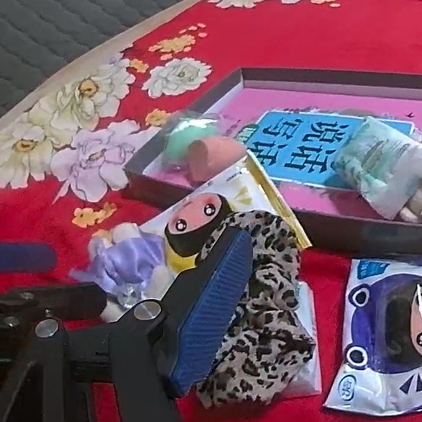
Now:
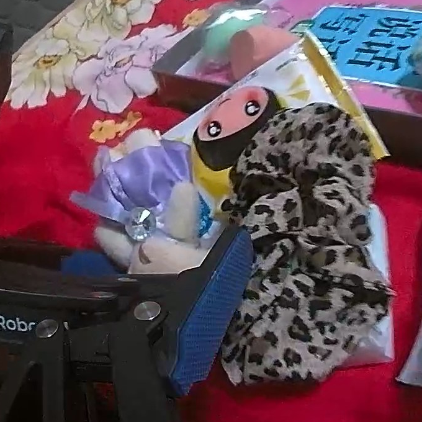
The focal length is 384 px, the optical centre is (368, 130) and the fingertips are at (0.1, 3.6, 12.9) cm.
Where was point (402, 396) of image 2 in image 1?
[329, 417]
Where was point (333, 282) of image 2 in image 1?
[271, 335]
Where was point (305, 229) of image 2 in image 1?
[250, 300]
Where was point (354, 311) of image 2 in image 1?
[288, 356]
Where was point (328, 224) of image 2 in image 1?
[266, 296]
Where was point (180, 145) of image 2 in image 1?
[155, 237]
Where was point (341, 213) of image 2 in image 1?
[275, 288]
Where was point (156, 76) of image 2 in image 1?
[127, 173]
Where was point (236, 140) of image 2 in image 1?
[198, 234]
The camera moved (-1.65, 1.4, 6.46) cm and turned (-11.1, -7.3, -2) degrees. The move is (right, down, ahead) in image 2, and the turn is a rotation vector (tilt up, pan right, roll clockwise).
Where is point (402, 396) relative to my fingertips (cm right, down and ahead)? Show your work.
Same point in image 1: (329, 417)
Lens distortion: too large to triangulate
Depth ≈ 12.5 cm
Right of the camera ≈ 1.3 cm
Down from the camera ≈ 10.5 cm
From the fingertips = (right, down, depth) - fingertips = (1.3, 10.5, 12.5) - (0.1, 3.6, 12.9) = (1.2, 6.9, -0.4) cm
Between the fingers? no
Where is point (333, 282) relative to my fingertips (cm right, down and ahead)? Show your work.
Same point in image 1: (271, 335)
Lens distortion: too large to triangulate
Depth ≈ 12.5 cm
Right of the camera ≈ -1.2 cm
Down from the camera ≈ 5.2 cm
From the fingertips = (right, down, depth) - fingertips = (-1.2, 5.2, 12.5) - (0.1, 3.6, 12.9) = (-1.3, 1.6, -0.4) cm
Between the fingers? maybe
